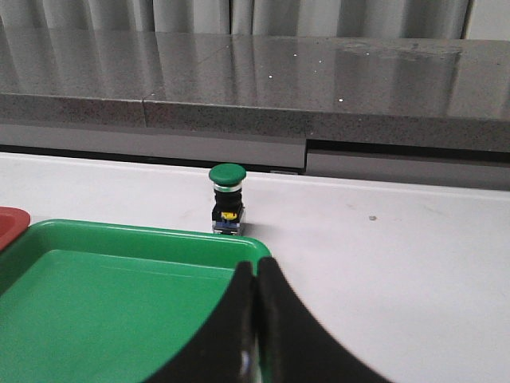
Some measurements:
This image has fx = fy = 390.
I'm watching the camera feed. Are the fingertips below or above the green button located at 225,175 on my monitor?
below
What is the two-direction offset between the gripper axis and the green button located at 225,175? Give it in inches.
1.2 in to the left / 2.4 in down
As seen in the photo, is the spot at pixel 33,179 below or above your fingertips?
above
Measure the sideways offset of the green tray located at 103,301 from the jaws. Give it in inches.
5.3 in to the left
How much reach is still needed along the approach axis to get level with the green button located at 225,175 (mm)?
about 271 mm
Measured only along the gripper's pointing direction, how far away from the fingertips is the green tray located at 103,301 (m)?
about 0.189 m
